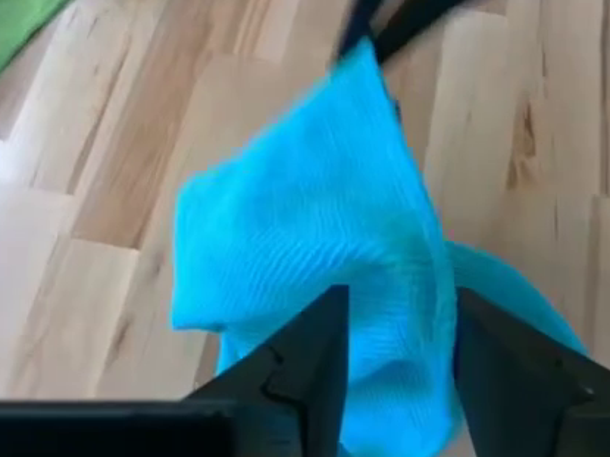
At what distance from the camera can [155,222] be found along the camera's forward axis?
25.2 centimetres

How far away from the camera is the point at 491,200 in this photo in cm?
23.4

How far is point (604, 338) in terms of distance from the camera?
0.687 feet

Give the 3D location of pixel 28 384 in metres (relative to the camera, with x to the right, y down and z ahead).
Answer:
(-0.127, 0.072, 0.237)

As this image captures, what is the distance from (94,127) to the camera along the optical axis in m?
0.271

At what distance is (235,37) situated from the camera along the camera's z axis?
10.91 inches

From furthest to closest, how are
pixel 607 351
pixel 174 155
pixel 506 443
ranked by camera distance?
1. pixel 174 155
2. pixel 607 351
3. pixel 506 443

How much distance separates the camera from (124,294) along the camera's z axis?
24.4 cm

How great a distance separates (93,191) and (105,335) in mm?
75

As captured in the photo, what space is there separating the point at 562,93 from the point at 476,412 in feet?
0.730

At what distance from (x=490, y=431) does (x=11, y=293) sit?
245mm

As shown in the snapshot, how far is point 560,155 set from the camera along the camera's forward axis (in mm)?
236

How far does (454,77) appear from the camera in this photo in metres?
0.255

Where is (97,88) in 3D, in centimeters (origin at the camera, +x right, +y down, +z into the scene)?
(-11.3, -7.7, 27.8)

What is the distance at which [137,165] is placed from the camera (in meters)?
0.262

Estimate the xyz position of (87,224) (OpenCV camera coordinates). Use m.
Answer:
(-0.109, -0.002, 0.256)

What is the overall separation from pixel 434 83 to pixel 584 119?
0.084 m

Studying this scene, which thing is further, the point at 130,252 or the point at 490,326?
the point at 130,252

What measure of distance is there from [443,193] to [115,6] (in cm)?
21.9

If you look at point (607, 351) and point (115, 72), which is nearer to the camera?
point (607, 351)

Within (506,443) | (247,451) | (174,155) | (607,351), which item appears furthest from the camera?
(174,155)

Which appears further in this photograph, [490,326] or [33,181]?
[33,181]

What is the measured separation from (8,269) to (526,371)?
25.9 cm
